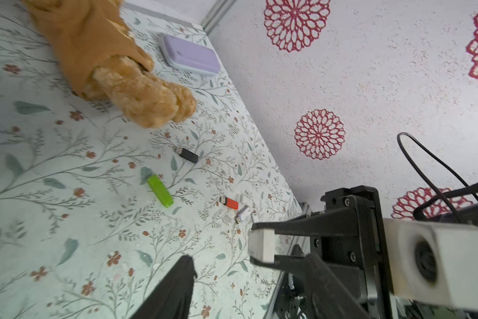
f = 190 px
> The lime-green usb drive closer than 40 cm to the fingertips?
A: No
B: Yes
B
